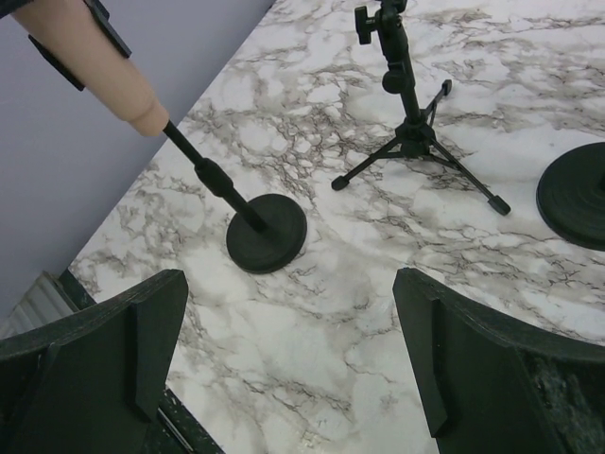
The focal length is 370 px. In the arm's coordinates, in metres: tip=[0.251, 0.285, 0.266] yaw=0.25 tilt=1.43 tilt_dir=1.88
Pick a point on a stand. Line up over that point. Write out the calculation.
Stand: pixel (414, 134)
Spot straight below the gripper: (406, 378)
Error right in the image ~ 0.056 m
Error up in the image ~ 0.223 m
Image right, in the arm's axes = (cos(yaw), sin(yaw)) = (cos(0.25), sin(0.25)) = (0.969, 0.247)
Image up, in the arm's axes = (-sin(yaw), cos(yaw)) = (-0.247, 0.969)
Move = error right * image right + error up * image up = 0.056 * (0.969, 0.247) + 0.223 * (-0.247, 0.969) = (-0.001, 0.230) m
Goal = tip + move = (0.251, 0.285) + (-0.001, 0.230) = (0.250, 0.515) m
Length of the move = sqrt((-0.001)**2 + 0.230**2) = 0.230 m
Lined up to begin with (within 0.02 m)? 0.230 >= 0.02, so no
